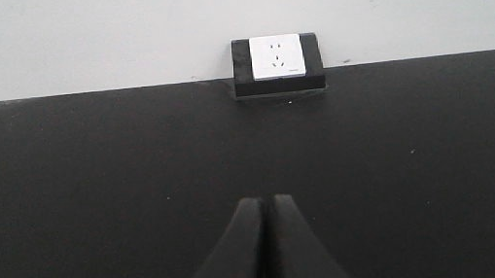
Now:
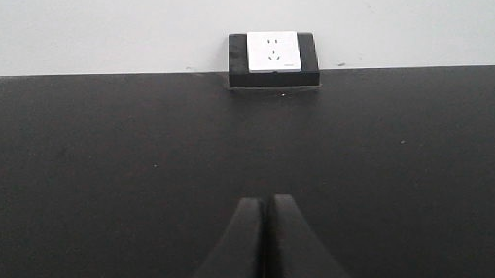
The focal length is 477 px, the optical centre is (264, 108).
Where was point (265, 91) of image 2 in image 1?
[271, 99]
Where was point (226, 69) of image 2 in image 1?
[231, 76]
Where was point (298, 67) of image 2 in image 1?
[302, 72]
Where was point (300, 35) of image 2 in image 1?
[302, 36]
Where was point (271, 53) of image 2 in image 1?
[275, 59]
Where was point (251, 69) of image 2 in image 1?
[256, 77]
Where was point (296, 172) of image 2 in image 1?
[308, 194]
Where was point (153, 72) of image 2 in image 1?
[158, 83]
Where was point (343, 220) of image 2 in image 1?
[358, 247]
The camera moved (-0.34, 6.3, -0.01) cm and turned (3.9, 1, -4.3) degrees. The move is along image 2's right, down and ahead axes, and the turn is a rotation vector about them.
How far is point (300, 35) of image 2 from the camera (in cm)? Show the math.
Match in image 1: (302, 36)
Lens distortion: small
Corrected for the turn = (302, 36) rotated by (-3.9, -1, 4.3) degrees = (297, 72)
Shift in y = 72 - 35 = 37 px
Pixels from centre = 72 - 108 = -36 px
Depth = (focal length * move down - pixels from centre * move ahead) / shift = (477 * 6.3 - (-36) * (-0.01)) / 37 = (3005.1 - 0.36) / 37 = 3004.74 / 37 = 81.2 cm
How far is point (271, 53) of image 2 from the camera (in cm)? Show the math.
Match in image 1: (275, 59)
Lens distortion: small
Corrected for the turn = (275, 59) rotated by (-3.9, -1, 4.3) degrees = (269, 92)
Shift in y = 92 - 53 = 39 px
Pixels from centre = 92 - 108 = -16 px
Depth = (focal length * move down - pixels from centre * move ahead) / shift = (477 * 6.3 - (-16) * (-0.01)) / 39 = (3005.1 - 0.16) / 39 = 3004.94 / 39 = 77.0 cm
